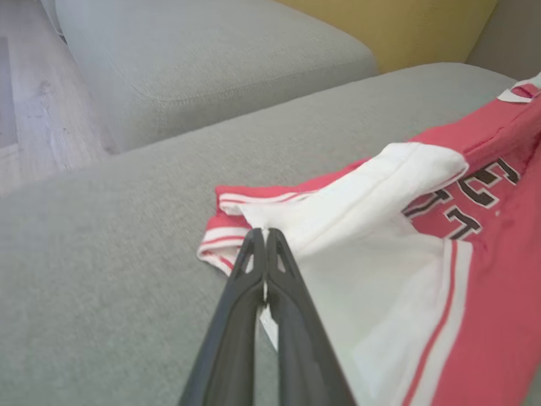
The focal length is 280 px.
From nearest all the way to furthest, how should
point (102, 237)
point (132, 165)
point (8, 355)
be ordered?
point (8, 355) < point (102, 237) < point (132, 165)

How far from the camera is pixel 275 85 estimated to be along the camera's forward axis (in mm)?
489

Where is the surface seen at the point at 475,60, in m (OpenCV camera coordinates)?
(0.568, -0.397, 0.767)

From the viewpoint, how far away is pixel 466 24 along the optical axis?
2.115 feet

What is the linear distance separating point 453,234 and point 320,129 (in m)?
0.163

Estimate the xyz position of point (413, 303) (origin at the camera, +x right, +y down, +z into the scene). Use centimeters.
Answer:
(8.0, 5.6, 15.2)

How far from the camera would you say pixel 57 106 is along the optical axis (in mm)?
983

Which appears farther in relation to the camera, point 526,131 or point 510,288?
point 526,131

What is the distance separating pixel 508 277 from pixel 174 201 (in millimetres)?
234

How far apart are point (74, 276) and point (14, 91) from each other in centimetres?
134.0

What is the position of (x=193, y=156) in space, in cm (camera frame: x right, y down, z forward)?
(-7.2, -4.4, 25.8)

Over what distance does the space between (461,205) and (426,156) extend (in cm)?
8.4

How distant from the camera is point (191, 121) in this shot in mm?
426

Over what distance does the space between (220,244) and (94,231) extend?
0.308 feet

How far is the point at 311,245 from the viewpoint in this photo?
143 mm

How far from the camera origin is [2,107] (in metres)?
0.955

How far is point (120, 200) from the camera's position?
211mm

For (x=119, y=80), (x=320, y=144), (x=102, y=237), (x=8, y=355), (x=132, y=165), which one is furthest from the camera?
(x=119, y=80)

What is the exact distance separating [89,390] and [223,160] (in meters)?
0.188

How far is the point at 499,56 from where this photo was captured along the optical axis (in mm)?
723

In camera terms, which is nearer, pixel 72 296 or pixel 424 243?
pixel 72 296

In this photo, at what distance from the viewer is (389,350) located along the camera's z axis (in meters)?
0.136

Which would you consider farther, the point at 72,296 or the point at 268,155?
the point at 268,155
